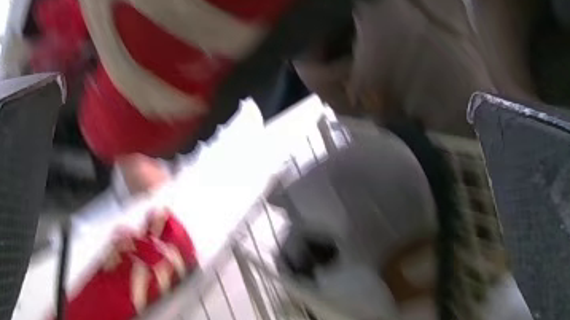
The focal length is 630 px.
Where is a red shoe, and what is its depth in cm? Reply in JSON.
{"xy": [148, 263], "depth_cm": 54.5}
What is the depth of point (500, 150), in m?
0.093
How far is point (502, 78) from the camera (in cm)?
21.0
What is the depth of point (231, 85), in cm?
14.2
